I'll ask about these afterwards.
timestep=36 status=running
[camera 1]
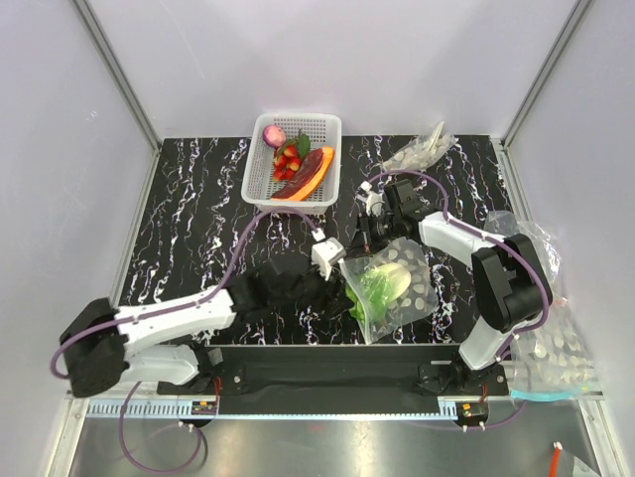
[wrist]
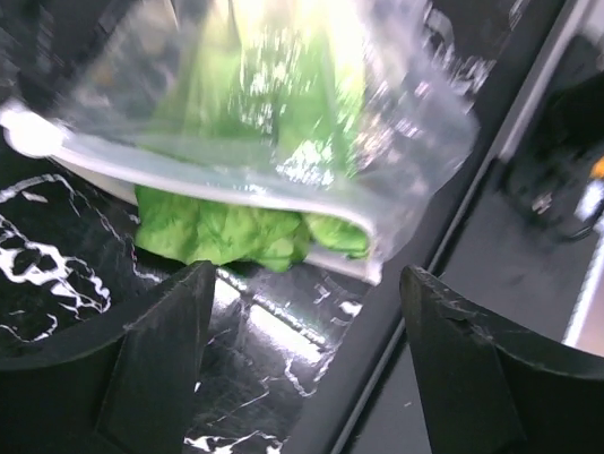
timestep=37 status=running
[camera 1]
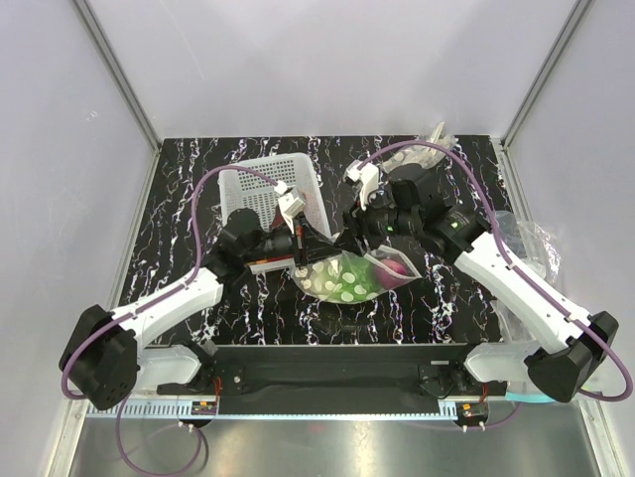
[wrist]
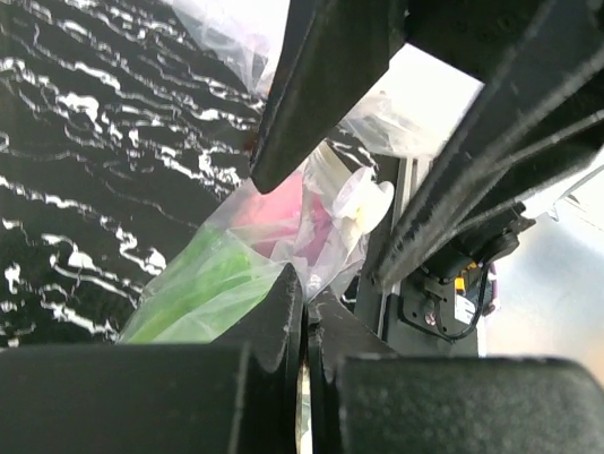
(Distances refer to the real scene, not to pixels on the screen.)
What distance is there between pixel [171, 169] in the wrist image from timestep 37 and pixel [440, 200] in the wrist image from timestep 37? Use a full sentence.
The real-world distance between pixel [171, 169] in the wrist image from timestep 37 and pixel [440, 200] in the wrist image from timestep 37 is approximately 40.6 centimeters.
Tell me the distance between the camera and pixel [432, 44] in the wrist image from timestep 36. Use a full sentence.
Pixel [432, 44] in the wrist image from timestep 36 appears at a camera distance of 35.2 centimeters.
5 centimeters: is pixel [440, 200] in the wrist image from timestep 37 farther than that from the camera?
yes
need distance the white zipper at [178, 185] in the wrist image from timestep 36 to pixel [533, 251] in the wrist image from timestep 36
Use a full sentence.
The white zipper at [178, 185] in the wrist image from timestep 36 and pixel [533, 251] in the wrist image from timestep 36 sit about 28.9 centimeters from each other.
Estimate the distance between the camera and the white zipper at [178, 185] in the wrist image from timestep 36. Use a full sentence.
The estimated depth of the white zipper at [178, 185] in the wrist image from timestep 36 from the camera is 17.4 centimeters.
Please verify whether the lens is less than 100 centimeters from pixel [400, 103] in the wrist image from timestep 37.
yes
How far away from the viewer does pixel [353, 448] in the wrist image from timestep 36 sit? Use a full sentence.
Seen from the camera, pixel [353, 448] in the wrist image from timestep 36 lies at a depth of 27.8 centimeters.
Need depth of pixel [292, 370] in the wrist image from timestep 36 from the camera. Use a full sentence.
The camera's distance to pixel [292, 370] in the wrist image from timestep 36 comes out to 27.6 centimeters.
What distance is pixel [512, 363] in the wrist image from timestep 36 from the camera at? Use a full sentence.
Measured from the camera, pixel [512, 363] in the wrist image from timestep 36 is 6.9 centimeters away.
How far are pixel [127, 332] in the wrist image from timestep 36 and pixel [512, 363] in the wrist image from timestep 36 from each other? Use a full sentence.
Measured in 3D, the distance from pixel [127, 332] in the wrist image from timestep 36 to pixel [512, 363] in the wrist image from timestep 36 is 7.0 centimeters.
